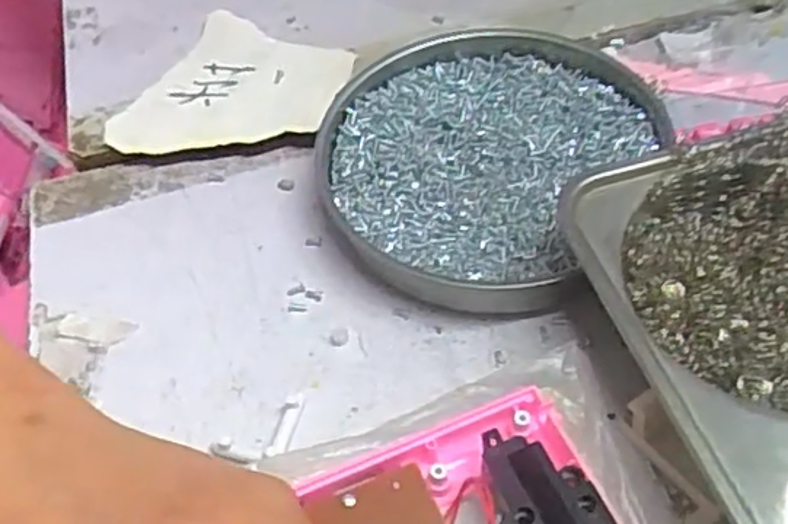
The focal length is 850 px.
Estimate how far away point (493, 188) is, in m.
0.336
